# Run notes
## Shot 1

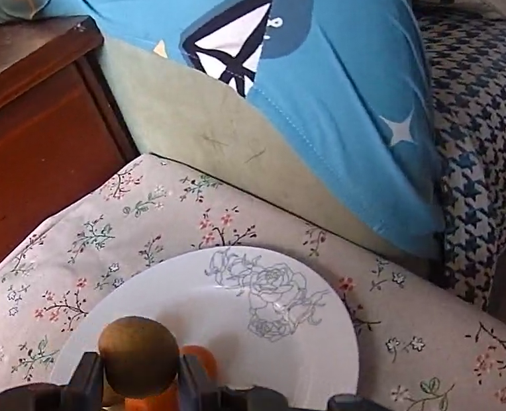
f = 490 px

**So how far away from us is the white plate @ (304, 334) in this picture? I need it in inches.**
11.3 in

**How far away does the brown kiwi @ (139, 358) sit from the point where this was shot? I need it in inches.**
5.2 in

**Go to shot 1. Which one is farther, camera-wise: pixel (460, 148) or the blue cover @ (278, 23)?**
Pixel (460, 148)

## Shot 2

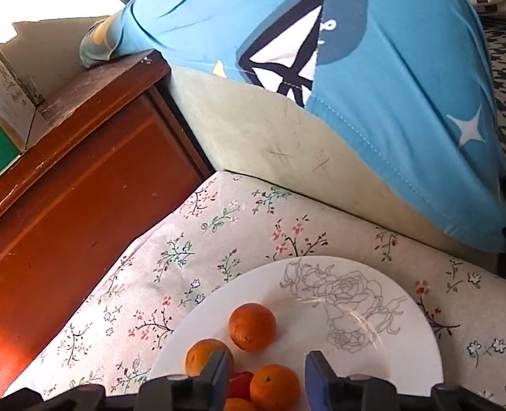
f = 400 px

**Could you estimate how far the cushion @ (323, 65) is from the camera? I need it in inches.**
8.5 in

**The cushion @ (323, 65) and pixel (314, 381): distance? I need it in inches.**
6.7 in

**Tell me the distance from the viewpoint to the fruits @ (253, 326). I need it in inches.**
9.7 in

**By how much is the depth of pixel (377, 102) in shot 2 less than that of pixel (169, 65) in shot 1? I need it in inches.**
6.6 in

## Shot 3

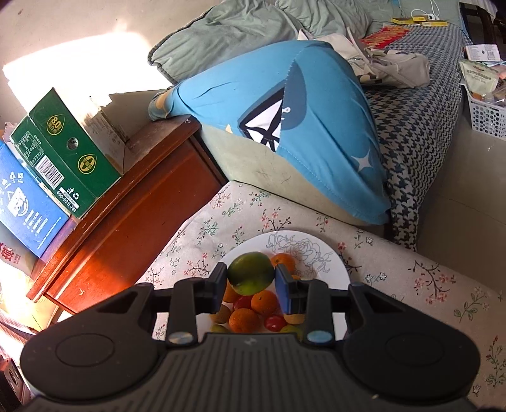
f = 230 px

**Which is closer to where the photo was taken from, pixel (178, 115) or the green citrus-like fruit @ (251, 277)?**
The green citrus-like fruit @ (251, 277)

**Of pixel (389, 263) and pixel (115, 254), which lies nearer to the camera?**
Pixel (389, 263)

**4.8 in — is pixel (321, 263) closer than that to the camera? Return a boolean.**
False

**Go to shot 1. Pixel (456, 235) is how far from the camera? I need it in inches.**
14.0 in

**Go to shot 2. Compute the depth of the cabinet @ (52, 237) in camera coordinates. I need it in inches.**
14.9 in

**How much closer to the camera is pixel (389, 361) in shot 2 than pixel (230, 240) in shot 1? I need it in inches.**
6.6 in

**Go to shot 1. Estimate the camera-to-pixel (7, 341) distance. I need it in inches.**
14.2 in

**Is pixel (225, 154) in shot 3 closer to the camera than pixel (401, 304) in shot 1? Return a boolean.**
False

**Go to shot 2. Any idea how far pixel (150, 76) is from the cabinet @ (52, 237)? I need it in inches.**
7.5 in

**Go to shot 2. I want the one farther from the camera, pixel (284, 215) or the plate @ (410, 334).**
Pixel (284, 215)

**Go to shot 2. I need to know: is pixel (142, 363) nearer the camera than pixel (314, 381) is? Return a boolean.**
False

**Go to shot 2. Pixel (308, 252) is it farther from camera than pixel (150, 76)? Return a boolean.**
False

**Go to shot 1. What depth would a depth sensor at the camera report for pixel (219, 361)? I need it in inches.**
11.7 in

